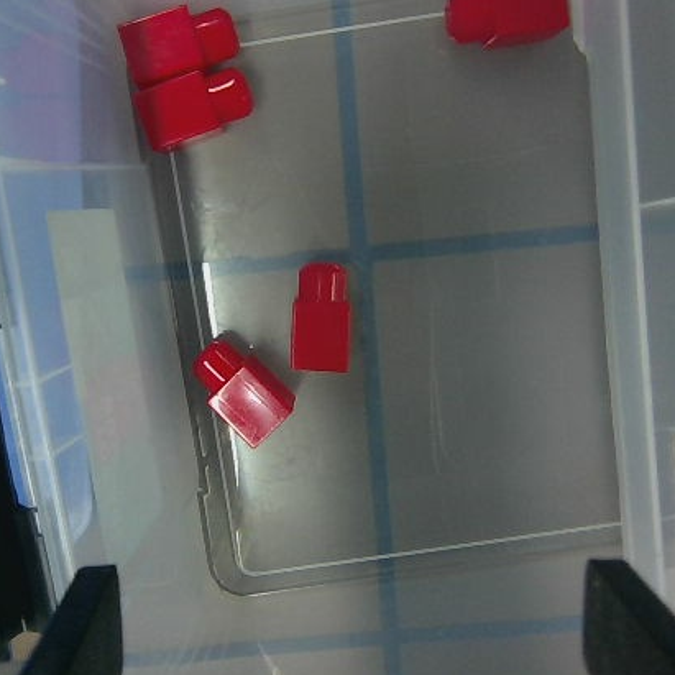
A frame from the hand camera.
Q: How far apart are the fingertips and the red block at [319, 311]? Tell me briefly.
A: Roughly 0.244 m.
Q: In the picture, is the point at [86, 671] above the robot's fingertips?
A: No.
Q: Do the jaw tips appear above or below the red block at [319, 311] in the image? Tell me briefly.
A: In the image, the jaw tips are below the red block at [319, 311].
